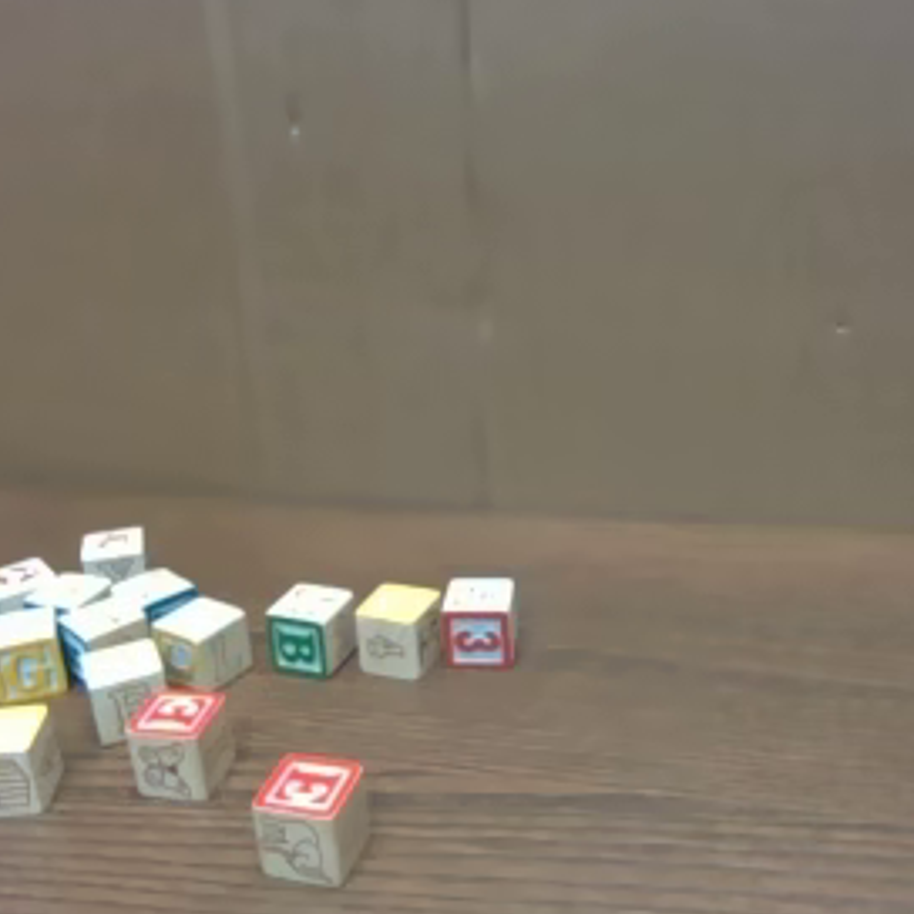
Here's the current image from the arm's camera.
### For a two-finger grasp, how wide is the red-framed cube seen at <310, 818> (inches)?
1.5 in

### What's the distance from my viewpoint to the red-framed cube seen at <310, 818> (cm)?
36.1 cm

